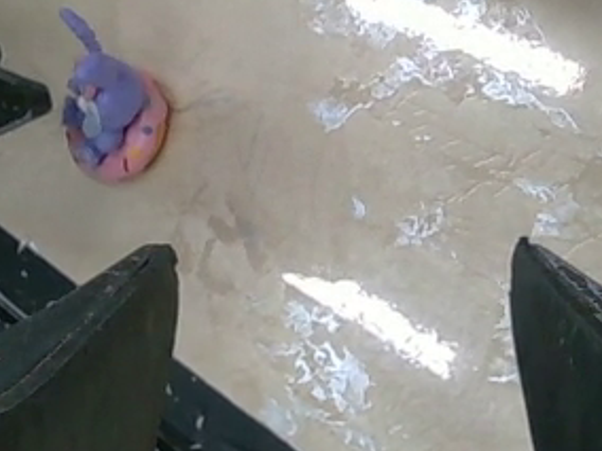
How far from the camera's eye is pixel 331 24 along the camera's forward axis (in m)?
0.390

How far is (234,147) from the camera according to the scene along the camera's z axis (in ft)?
1.352

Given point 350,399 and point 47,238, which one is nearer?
point 350,399

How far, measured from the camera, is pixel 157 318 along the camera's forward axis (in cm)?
13.8

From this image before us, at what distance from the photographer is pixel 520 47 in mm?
343

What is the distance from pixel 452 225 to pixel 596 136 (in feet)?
0.229

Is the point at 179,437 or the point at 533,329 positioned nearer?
the point at 533,329

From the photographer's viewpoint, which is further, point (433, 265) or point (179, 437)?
point (179, 437)

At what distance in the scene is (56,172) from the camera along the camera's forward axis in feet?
1.541

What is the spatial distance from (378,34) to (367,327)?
132mm

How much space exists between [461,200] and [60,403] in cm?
27.6

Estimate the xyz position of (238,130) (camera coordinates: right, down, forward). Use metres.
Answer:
(-0.031, -0.047, 0.411)

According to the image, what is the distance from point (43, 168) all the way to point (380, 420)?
24.1 centimetres

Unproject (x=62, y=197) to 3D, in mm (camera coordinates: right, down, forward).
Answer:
(-130, -16, 465)

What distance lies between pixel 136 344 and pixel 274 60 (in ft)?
0.978

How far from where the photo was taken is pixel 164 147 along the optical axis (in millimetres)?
433

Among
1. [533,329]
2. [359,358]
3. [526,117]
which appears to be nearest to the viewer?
[533,329]

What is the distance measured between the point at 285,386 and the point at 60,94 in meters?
0.214

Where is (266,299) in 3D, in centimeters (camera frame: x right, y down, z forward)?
(-1.6, 3.4, 39.5)

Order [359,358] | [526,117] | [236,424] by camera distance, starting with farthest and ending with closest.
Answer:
1. [236,424]
2. [359,358]
3. [526,117]

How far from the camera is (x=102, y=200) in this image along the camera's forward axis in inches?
17.75

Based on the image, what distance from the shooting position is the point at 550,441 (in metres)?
0.121

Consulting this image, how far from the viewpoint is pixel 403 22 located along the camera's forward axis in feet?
1.218
